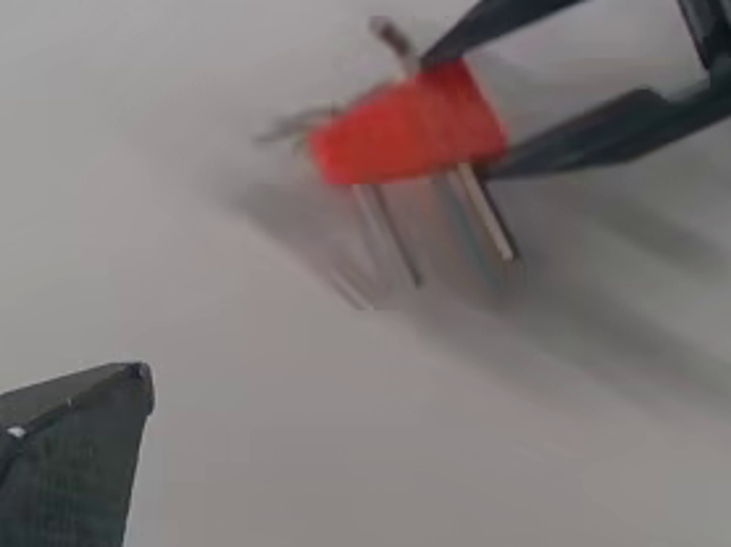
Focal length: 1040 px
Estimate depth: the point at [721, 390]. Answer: Looks like 25.8 centimetres.
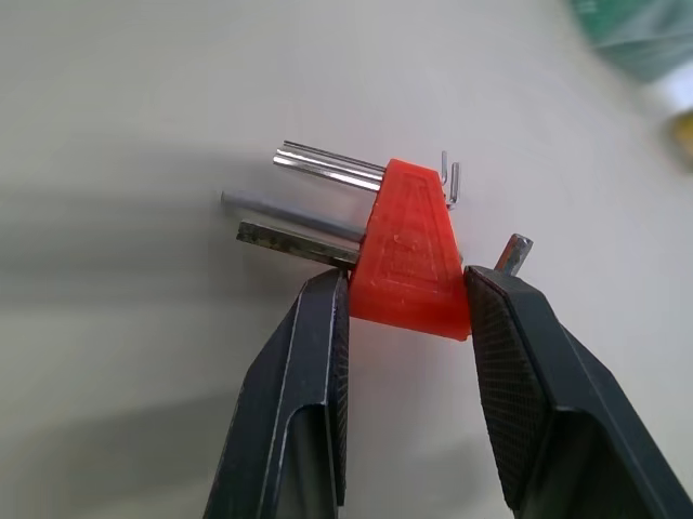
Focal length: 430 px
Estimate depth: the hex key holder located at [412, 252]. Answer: Looks like 10.2 centimetres.
